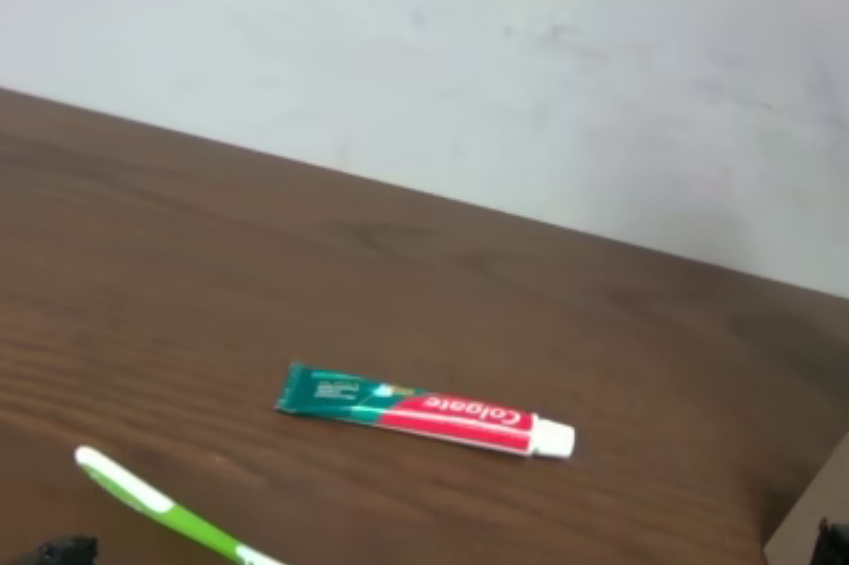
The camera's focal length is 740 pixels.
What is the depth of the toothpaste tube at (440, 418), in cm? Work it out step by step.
Physical size ≈ 14.6 cm
Edges: (285, 387), (572, 445)
Size in the image = √((572 − 285)² + (445 − 387)²) = 293 px
Distance = focal length × physical size ÷ size in the image = 740 × 14.6 ÷ 293 = 36.9 cm
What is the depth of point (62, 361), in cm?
35.3
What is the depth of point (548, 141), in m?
0.592
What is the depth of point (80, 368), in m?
0.351
